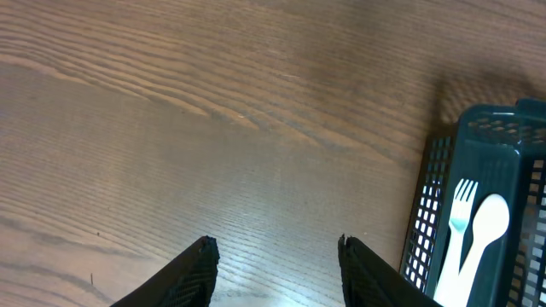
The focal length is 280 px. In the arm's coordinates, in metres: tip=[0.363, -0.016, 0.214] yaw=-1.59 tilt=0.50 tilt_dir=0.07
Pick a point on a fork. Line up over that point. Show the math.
Fork: at (465, 190)
Spot straight below the gripper: (283, 192)
Gap right in the image ≈ 0.201 m
Gap up in the image ≈ 0.006 m
Image right, in the arm's axes = (cos(yaw), sin(yaw)) = (cos(-1.59), sin(-1.59)) = (-0.019, -1.000)
Image up, in the arm's axes = (-sin(yaw), cos(yaw)) = (1.000, -0.019)
Move = gap right × image right + gap up × image up = 0.201 × (-0.019, -1.000) + 0.006 × (1.000, -0.019) = (0.002, -0.201) m
Goal = tip + move = (0.363, -0.016) + (0.002, -0.201) = (0.365, -0.217) m
Distance to move = √(0.002² + (-0.201)²) = 0.201 m
Lined up already (within 0.02 m)? 0.201 ≥ 0.02, so no
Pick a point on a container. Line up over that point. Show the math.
Container: at (488, 149)
Spot straight below the gripper: (283, 192)
Gap right in the image ≈ 0.226 m
Gap up in the image ≈ 0.051 m
Image right, in the arm's axes = (cos(yaw), sin(yaw)) = (cos(-1.59), sin(-1.59)) = (-0.019, -1.000)
Image up, in the arm's axes = (-sin(yaw), cos(yaw)) = (1.000, -0.019)
Move = gap right × image right + gap up × image up = 0.226 × (-0.019, -1.000) + 0.051 × (1.000, -0.019) = (0.047, -0.227) m
Goal = tip + move = (0.363, -0.016) + (0.047, -0.227) = (0.410, -0.243) m
Distance to move = √(0.047² + (-0.227)²) = 0.232 m
Lined up already (within 0.02 m)? 0.232 ≥ 0.02, so no
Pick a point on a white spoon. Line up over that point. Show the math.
White spoon: at (491, 218)
Spot straight below the gripper: (283, 192)
Gap right in the image ≈ 0.227 m
Gap up in the image ≈ -0.024 m
Image right, in the arm's axes = (cos(yaw), sin(yaw)) = (cos(-1.59), sin(-1.59)) = (-0.019, -1.000)
Image up, in the arm's axes = (-sin(yaw), cos(yaw)) = (1.000, -0.019)
Move = gap right × image right + gap up × image up = 0.227 × (-0.019, -1.000) + (-0.024) × (1.000, -0.019) = (-0.028, -0.227) m
Goal = tip + move = (0.363, -0.016) + (-0.028, -0.227) = (0.335, -0.243) m
Distance to move = √((-0.028)² + (-0.227)²) = 0.229 m
Lined up already (within 0.02 m)? 0.229 ≥ 0.02, so no
